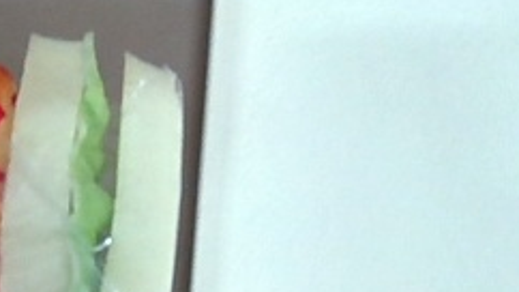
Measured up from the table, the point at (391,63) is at 0 cm.
